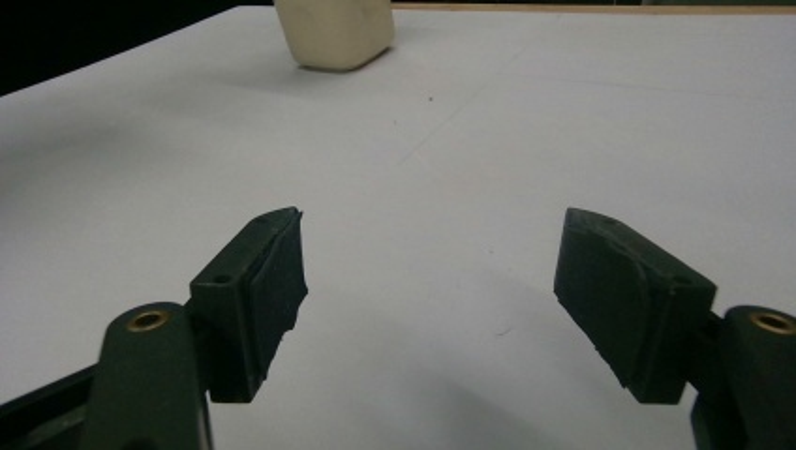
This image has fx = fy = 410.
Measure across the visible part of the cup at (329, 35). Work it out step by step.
Actual span ≈ 9.6 cm
Edges: (284, 35), (393, 35)
Span in the image = 393 − 284 = 109 px
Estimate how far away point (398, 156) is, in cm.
23.8
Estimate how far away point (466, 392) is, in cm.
12.8
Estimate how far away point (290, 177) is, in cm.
24.0
